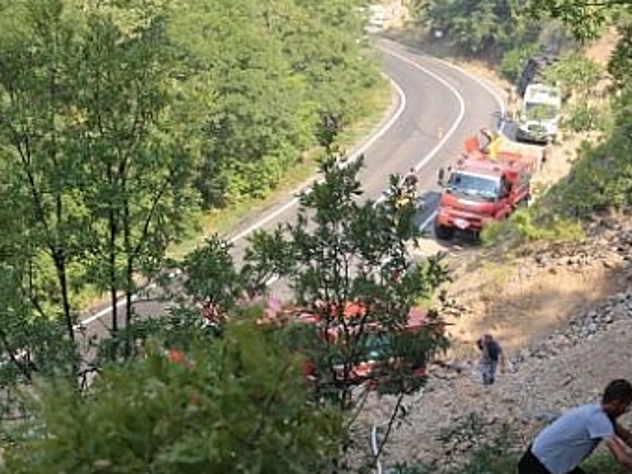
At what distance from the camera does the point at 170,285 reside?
8.71 m

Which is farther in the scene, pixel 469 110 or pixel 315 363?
pixel 469 110

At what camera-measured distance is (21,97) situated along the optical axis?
29.3 feet

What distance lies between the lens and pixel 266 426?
3.57 metres

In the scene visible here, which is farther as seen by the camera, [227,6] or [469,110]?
[469,110]

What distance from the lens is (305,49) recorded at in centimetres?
4283

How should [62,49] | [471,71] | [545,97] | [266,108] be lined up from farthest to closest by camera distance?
[471,71], [545,97], [266,108], [62,49]

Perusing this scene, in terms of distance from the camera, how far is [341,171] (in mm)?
7355

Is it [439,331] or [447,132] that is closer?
[439,331]

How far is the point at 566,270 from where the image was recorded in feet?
78.6

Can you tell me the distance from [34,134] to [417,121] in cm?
4095

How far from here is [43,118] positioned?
8.96 meters

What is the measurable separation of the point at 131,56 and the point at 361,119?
40497 millimetres

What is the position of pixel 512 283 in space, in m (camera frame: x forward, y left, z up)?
(24.12, -4.31, -1.02)

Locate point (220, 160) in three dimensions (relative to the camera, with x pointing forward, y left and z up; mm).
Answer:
(10743, 902, 725)

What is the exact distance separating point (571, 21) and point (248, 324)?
7.08 metres

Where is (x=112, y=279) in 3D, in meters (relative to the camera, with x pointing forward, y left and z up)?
(8.97, 1.59, -0.34)

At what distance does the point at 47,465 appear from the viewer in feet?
11.4

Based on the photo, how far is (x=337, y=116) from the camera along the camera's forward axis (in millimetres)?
46340

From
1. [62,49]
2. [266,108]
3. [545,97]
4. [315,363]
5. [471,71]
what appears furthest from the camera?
[471,71]

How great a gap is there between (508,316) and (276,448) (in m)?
19.9

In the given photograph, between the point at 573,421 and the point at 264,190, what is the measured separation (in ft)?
102

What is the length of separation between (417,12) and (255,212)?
40116 mm
